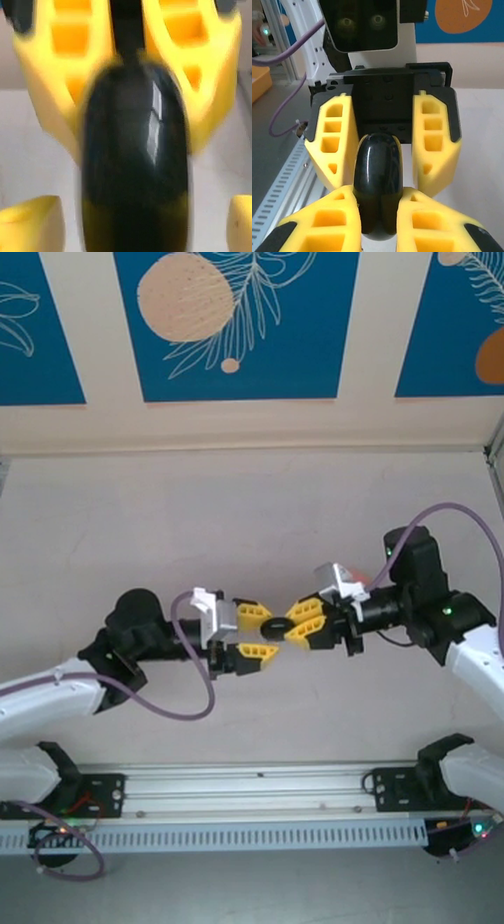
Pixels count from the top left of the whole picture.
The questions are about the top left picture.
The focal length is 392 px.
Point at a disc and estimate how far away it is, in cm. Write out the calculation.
Location: (135, 180)
Edges: (81, 173), (189, 173)
Span in the image = 189 − 81 = 108 px
Actual span ≈ 2.0 cm
Distance from the camera = focal length × actual span ÷ span in the image = 392 × 2.0 ÷ 108 = 7.3 cm
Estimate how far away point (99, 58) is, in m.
0.099
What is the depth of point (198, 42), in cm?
10.8
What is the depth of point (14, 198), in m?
0.440
